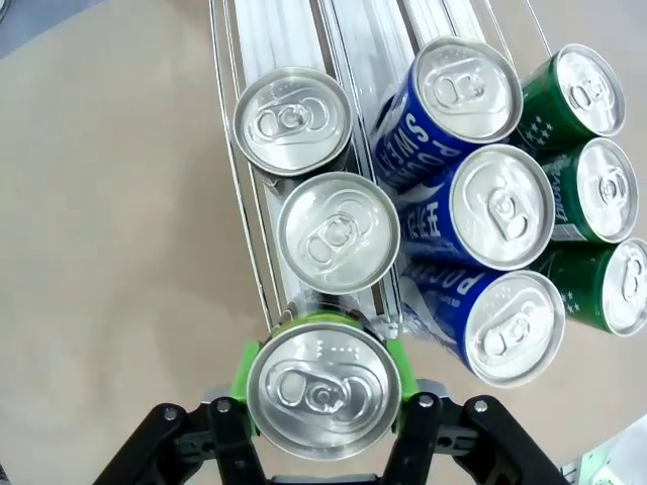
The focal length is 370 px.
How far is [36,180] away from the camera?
27.1 centimetres

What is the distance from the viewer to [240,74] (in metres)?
0.272

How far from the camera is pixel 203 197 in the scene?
0.276 metres

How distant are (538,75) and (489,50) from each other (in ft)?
0.145

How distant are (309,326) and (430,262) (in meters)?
0.131

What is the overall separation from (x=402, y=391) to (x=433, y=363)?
0.193 meters

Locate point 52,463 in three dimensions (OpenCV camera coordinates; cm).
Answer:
(-31.5, 25.1, 27.9)

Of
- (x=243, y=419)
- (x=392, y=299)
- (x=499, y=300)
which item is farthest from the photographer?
(x=392, y=299)

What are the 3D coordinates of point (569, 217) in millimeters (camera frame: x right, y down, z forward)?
(117, -14, 147)

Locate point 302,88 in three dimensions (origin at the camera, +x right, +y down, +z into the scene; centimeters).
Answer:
(-1.0, -7.1, 15.3)

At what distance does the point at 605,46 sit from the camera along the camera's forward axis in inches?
11.04

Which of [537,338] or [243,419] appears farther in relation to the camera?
[537,338]

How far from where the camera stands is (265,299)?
0.280 meters

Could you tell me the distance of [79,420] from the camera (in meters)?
0.279

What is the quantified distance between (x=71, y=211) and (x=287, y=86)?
24.8 centimetres

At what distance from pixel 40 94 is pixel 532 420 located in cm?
59.3

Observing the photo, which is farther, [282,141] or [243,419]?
[282,141]

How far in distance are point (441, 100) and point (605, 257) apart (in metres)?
0.112

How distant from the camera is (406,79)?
0.150 meters

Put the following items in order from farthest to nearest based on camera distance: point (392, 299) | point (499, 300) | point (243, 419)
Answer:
point (392, 299)
point (499, 300)
point (243, 419)

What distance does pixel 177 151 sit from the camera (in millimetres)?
275

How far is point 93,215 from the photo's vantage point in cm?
27.4

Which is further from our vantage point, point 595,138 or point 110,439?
point 110,439
